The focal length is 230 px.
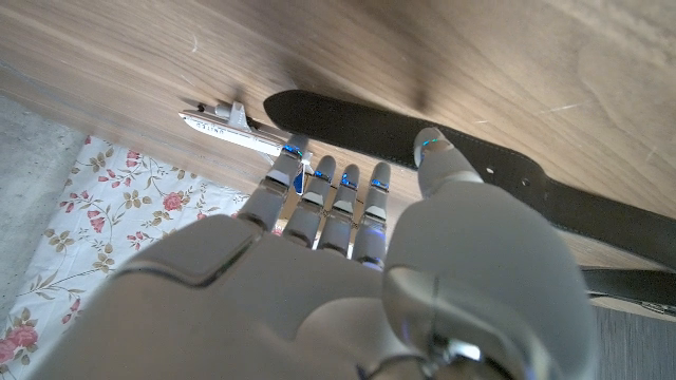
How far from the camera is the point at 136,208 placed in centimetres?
65.6

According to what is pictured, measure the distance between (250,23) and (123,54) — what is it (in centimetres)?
15.4

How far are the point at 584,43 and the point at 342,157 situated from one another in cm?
18.3

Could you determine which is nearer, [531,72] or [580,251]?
[531,72]

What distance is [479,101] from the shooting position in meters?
0.129

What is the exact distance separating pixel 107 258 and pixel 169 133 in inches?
19.29

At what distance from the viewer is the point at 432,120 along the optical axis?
0.495 ft

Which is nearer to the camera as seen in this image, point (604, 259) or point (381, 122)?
point (381, 122)

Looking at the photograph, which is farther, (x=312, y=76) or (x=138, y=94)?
(x=138, y=94)

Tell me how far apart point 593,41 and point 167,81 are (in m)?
0.293

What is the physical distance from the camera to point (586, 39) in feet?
0.288

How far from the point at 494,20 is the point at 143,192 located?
2.778 ft

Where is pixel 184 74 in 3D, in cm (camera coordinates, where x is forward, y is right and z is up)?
(19.8, -13.3, 9.7)

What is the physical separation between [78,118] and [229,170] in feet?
1.088

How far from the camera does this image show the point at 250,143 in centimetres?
23.6

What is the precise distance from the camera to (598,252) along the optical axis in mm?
280

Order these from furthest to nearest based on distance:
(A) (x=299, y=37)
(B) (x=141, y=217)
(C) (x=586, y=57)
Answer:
(B) (x=141, y=217), (A) (x=299, y=37), (C) (x=586, y=57)

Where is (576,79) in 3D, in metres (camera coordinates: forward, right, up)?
(0.102, 0.102, 0.048)

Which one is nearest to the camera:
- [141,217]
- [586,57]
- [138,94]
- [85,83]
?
[586,57]

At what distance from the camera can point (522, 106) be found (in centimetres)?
12.3

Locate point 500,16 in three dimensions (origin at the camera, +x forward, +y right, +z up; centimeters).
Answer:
(8.9, 6.0, 6.4)

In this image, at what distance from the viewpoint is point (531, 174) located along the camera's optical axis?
0.147m

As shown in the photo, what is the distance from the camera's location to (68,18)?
17.8cm
